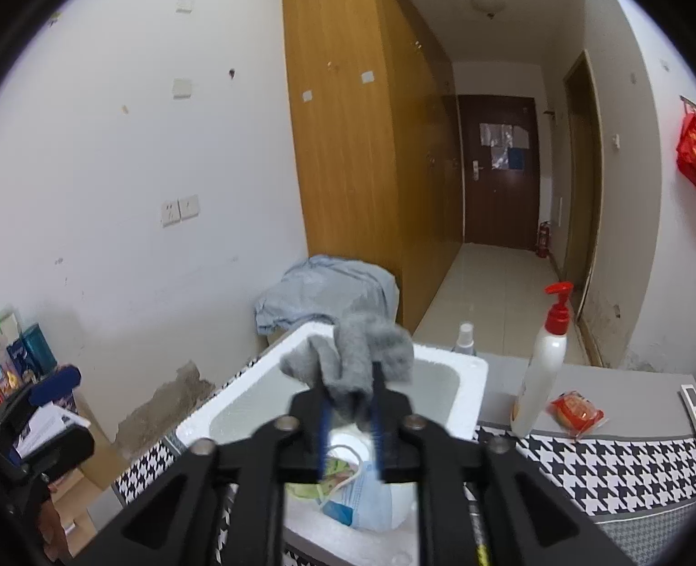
### Seen from the camera, which is farther off, the pump bottle at pixel (543, 364) or the small spray bottle at pixel (463, 340)?
the small spray bottle

### How far is the grey sock at pixel (352, 356) from where the picture was taken?
approximately 10.8 cm

### Can you tell if point (261, 442) is closer to the camera than the red snack packet at pixel (574, 410)? Return a boolean.
true

### Which is nearer in depth, the open white foam box at pixel (460, 364) or point (216, 379)?
the open white foam box at pixel (460, 364)

### Find the real distance, not the image one, between the pump bottle at pixel (543, 364) and the red snack packet at pixel (574, 410).
approximately 13.5 cm

### Find which of point (221, 425) and point (451, 267) lies farther from the camera.
point (451, 267)

### Taking 71 cm as the threshold, is point (354, 97) beyond it from the camera? Return a boolean.
true

### Where along the depth axis is point (283, 319), counting from the camera?
approximately 122.0 cm

